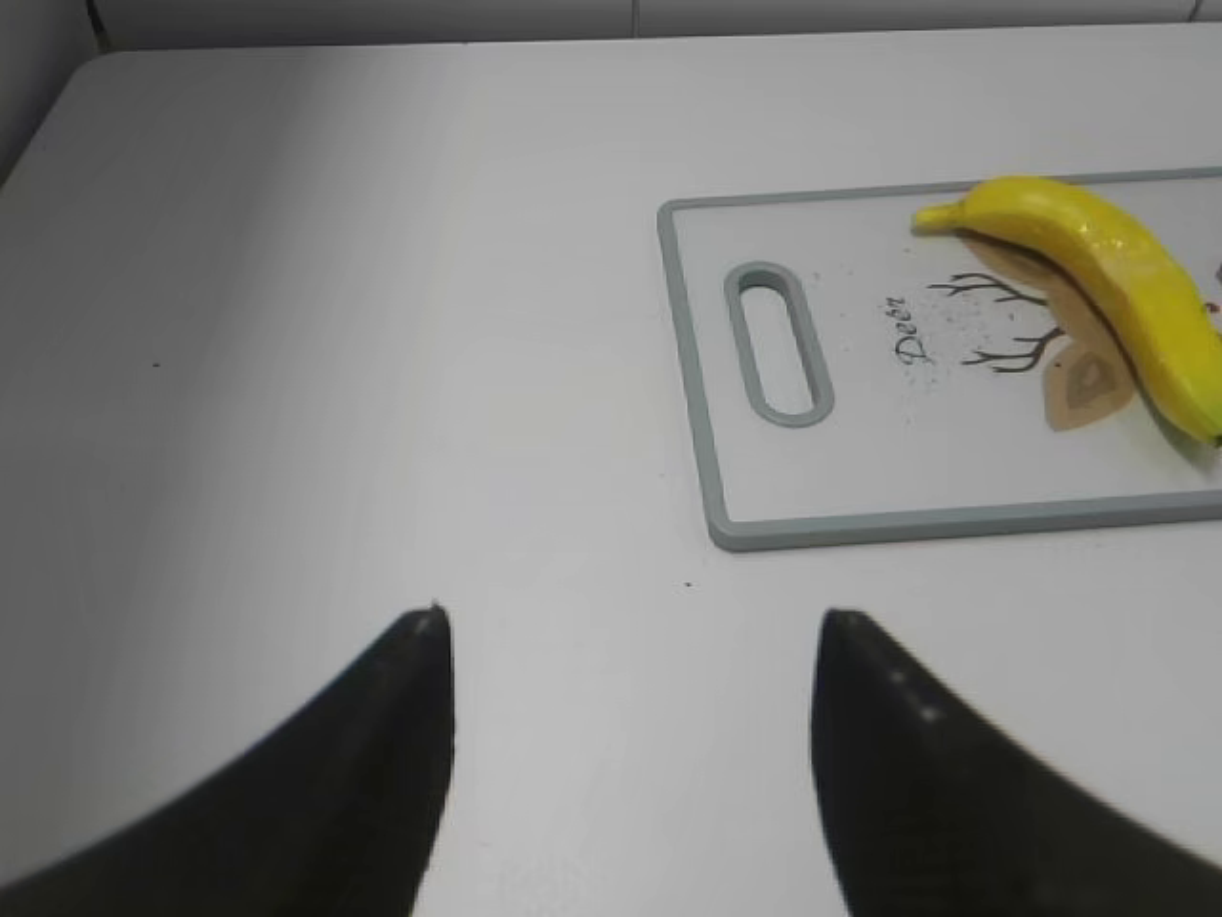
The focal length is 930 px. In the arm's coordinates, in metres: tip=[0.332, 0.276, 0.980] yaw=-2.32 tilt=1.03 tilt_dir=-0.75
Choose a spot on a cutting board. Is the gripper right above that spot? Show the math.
Cutting board: at (842, 526)
Spot straight below the gripper: below the picture
Gap right in the picture ≈ 0.093 m
Gap up in the picture ≈ 0.164 m
Picture right, in the arm's axes = (cos(yaw), sin(yaw)) = (cos(-2.32), sin(-2.32)) = (-0.681, -0.732)
Picture up, in the arm's axes = (-sin(yaw), cos(yaw)) = (0.732, -0.681)
Move = gap right * picture right + gap up * picture up = 0.093 * (-0.681, -0.732) + 0.164 * (0.732, -0.681) = (0.057, -0.180) m
Target = tip + move = (0.332, 0.276) + (0.057, -0.180) = (0.389, 0.096) m
Distance to move = sqrt(0.057^2 + (-0.180)^2) = 0.189 m
Lined up (within 0.02 m)? 0.189 >= 0.02, so no
